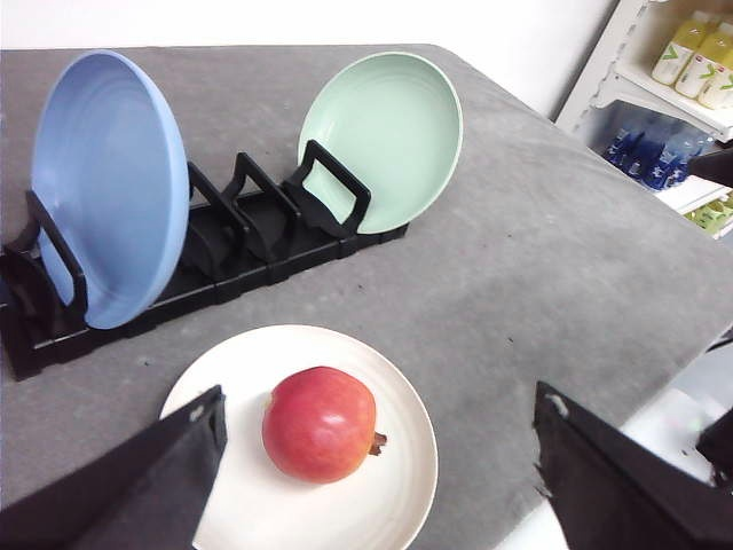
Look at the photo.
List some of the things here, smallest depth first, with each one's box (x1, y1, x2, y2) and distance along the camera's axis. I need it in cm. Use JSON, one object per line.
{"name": "red pomegranate", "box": [262, 366, 387, 484], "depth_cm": 33.1}
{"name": "white plate", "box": [160, 325, 438, 550], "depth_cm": 38.1}
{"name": "blue plate", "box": [32, 50, 189, 329], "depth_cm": 42.1}
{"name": "black dish rack", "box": [0, 140, 408, 379], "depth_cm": 51.9}
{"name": "light green plate", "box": [299, 52, 463, 234], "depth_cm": 58.9}

